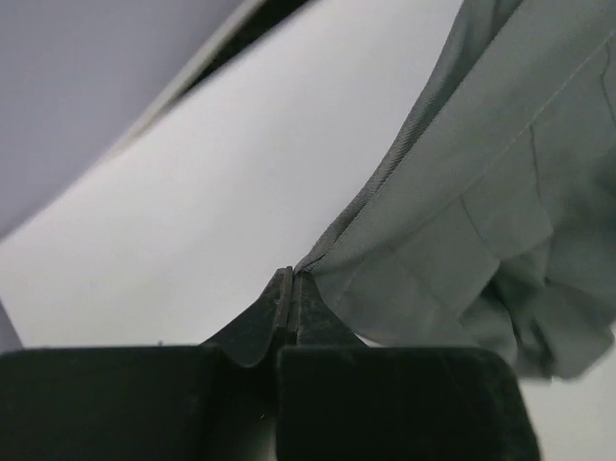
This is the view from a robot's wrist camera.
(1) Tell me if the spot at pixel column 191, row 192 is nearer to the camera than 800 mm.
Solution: Yes.
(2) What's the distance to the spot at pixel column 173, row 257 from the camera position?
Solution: About 481 mm.
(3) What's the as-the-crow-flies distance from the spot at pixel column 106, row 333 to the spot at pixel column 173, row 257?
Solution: Around 129 mm, point to point.
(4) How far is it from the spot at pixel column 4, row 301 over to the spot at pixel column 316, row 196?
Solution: roughly 450 mm
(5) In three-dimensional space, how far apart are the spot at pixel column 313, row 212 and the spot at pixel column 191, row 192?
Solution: I'd say 164 mm.
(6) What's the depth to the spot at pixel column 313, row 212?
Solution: Depth: 462 mm.
